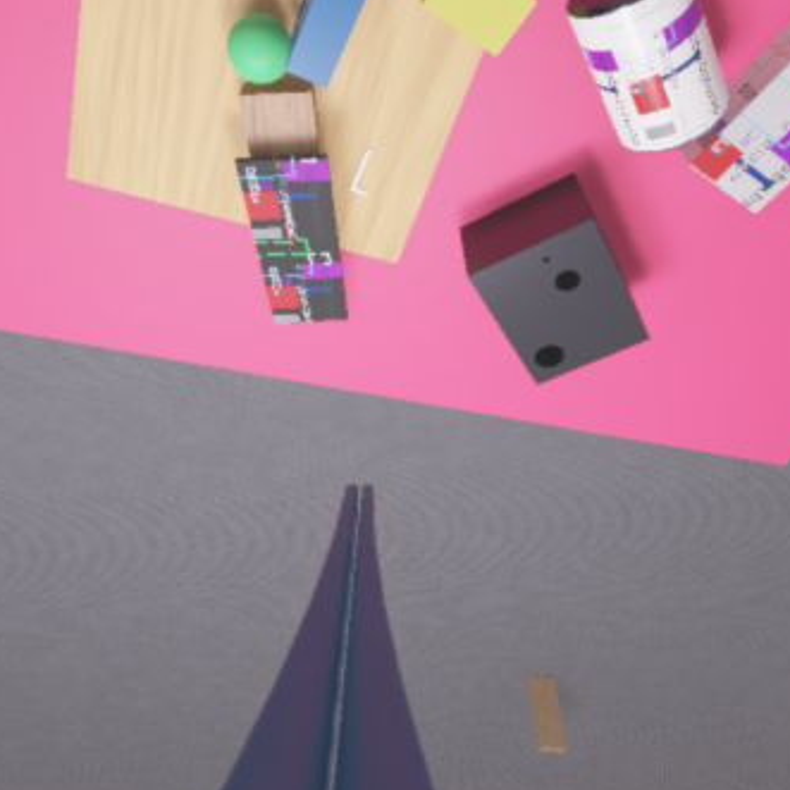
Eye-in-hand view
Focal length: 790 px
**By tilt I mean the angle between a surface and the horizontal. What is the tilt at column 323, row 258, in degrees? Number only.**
12

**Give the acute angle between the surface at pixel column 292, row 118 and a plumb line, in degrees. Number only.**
90

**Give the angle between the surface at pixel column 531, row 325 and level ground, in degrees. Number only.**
0

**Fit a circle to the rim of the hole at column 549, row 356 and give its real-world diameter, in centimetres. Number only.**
2.5

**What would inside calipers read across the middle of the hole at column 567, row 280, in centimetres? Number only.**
2.0

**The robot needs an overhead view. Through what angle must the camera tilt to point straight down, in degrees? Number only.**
45

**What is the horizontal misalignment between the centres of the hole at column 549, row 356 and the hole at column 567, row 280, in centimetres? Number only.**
7.6

